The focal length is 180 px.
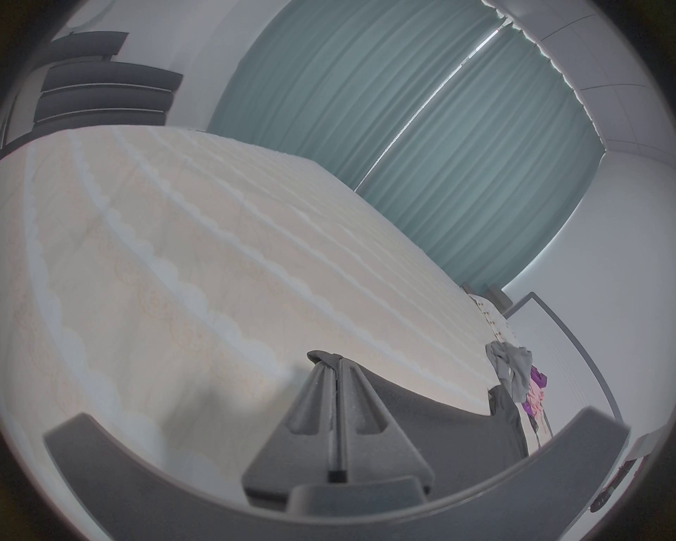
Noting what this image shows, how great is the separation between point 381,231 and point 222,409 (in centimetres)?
66.1

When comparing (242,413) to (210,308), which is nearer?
(242,413)

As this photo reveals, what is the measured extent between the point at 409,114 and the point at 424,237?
1013 mm

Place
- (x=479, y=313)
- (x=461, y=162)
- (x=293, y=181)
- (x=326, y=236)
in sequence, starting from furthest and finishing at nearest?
(x=461, y=162)
(x=479, y=313)
(x=293, y=181)
(x=326, y=236)

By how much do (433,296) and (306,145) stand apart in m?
1.51

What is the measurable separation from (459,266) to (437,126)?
122.6 centimetres

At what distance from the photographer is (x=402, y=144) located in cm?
118.7

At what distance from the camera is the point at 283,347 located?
4.86 inches

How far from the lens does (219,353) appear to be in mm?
92

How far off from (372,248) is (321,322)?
292 millimetres

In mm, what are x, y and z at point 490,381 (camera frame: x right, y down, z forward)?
(404, 292, 341)

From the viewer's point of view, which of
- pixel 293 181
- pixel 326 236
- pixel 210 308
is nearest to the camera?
pixel 210 308

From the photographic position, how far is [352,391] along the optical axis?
0.214 ft

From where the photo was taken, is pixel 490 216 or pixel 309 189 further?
pixel 490 216

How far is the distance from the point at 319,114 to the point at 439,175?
1.09 metres

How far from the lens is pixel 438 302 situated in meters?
0.48

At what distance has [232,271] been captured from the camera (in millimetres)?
139

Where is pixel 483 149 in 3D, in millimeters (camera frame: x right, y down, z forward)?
(1160, -964, 1027)

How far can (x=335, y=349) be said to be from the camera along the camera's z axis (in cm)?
15.1

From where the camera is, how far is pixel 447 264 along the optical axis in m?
1.53

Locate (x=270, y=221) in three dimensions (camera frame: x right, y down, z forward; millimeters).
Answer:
(-89, -66, 229)

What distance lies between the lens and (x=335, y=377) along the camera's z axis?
76 mm

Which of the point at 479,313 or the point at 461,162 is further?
the point at 461,162
